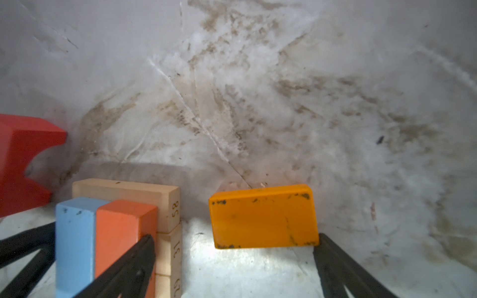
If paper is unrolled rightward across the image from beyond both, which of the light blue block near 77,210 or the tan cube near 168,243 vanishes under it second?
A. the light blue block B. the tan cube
B.

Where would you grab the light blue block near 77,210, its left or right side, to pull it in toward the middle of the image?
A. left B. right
B.

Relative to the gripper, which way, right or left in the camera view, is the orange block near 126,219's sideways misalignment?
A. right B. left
B.

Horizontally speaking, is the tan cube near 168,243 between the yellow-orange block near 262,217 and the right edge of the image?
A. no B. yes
A.

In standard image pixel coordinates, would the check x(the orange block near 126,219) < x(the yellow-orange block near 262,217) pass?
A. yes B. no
A.

